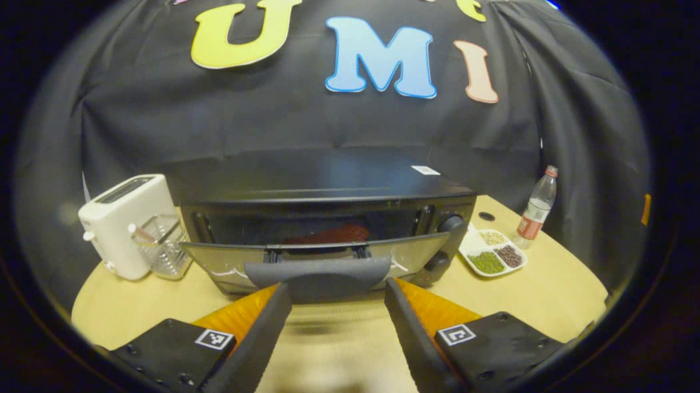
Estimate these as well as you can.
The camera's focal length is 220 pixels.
Measured from the camera, pixel (353, 168) is 0.314m away.
Pixel (353, 168) lies at a distance from pixel (360, 46) of about 0.483m.
Measured from the camera, pixel (360, 46) is 0.482m away.
The z-distance from the camera to pixel (441, 210) is 0.240m.
The straight-line distance between pixel (385, 307) and pixel (222, 157) is 0.569m.
